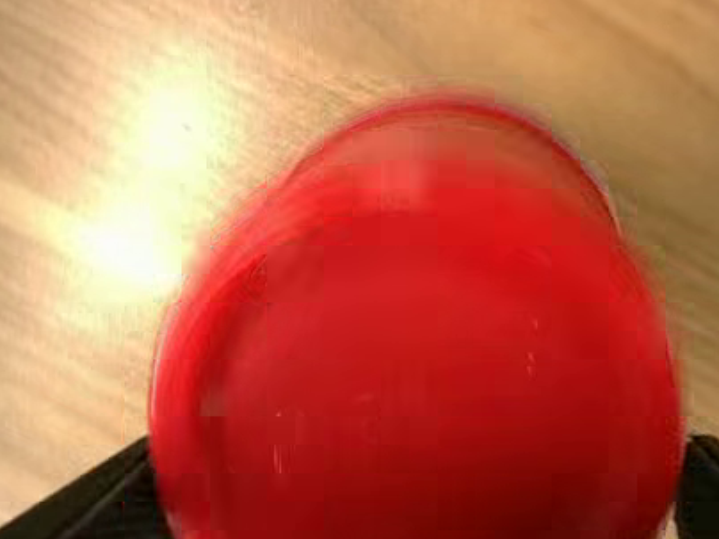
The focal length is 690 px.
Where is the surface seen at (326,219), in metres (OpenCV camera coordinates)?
(-0.004, -0.006, 0.081)

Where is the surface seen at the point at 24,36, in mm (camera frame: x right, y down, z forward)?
(-94, -66, 198)

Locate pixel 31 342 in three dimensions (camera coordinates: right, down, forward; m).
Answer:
(-0.096, 0.021, 0.215)

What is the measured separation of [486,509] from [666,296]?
0.127 meters

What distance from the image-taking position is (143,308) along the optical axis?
0.208 metres

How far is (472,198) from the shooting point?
0.265 ft

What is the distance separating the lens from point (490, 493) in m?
0.082

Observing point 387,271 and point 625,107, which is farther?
point 625,107

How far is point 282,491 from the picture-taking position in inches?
3.37

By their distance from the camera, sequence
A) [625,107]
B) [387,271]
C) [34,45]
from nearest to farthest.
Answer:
[387,271], [625,107], [34,45]

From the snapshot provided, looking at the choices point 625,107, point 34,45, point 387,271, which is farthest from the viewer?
point 34,45

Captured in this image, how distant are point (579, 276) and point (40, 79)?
0.177 metres

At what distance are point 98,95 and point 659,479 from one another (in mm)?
176

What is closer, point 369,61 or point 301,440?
point 301,440

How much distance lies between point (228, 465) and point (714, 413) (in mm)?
157

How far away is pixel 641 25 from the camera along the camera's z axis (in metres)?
0.174

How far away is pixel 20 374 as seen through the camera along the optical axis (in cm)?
21.8

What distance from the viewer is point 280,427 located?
0.084m

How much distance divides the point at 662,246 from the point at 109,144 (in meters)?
0.158

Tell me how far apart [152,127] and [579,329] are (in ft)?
0.504

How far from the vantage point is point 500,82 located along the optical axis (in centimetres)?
18.2

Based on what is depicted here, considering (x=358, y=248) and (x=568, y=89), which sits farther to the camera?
(x=568, y=89)

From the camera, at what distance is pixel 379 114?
0.188 meters
